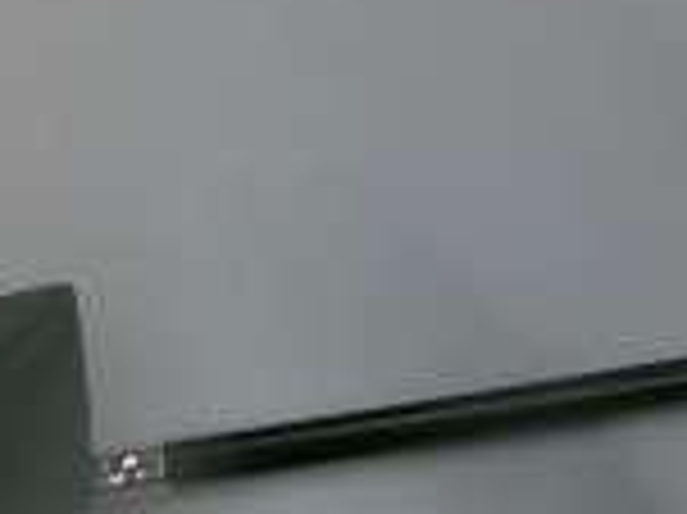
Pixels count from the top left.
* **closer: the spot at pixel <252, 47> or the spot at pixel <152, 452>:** the spot at pixel <152, 452>
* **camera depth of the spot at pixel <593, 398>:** 15.7 cm
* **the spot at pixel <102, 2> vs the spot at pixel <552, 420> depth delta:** 3.6 cm
